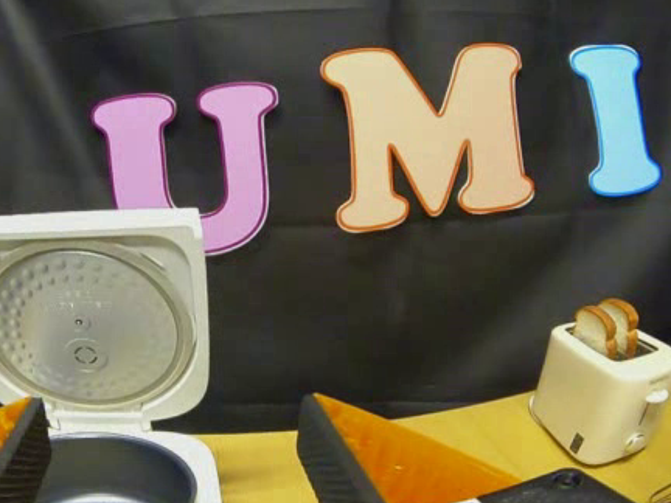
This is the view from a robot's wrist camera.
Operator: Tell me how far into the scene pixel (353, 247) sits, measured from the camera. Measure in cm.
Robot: About 78.8cm.
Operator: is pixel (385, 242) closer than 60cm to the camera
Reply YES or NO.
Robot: NO.
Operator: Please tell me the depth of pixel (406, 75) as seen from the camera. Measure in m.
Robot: About 0.721m.
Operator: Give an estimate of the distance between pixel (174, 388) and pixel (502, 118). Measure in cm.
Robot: About 67.1cm.
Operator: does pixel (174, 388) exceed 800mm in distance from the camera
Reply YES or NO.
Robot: NO.
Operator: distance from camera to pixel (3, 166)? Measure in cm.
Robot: About 66.2cm.
